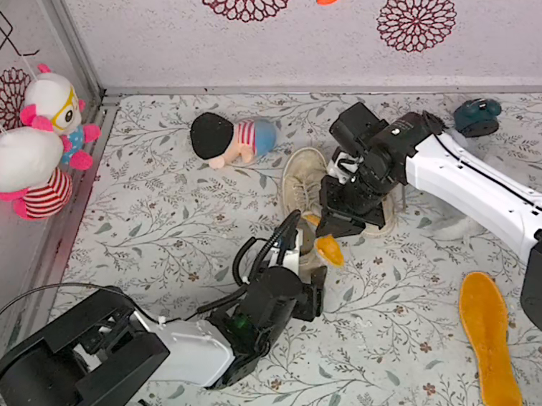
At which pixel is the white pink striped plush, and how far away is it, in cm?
(23, 167), 86.5 cm
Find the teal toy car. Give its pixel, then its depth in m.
(472, 117), 1.104 m
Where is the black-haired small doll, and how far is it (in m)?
(219, 141), 1.049 m
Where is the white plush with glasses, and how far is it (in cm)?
(50, 102), 95.4 cm
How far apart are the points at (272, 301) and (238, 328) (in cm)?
7.0
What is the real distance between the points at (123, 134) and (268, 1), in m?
0.424
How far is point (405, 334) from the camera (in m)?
0.885
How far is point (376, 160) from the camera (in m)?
0.663
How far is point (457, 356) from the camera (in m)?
0.860
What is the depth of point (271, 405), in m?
0.812
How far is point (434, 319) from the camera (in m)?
0.897
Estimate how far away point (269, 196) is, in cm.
105.7
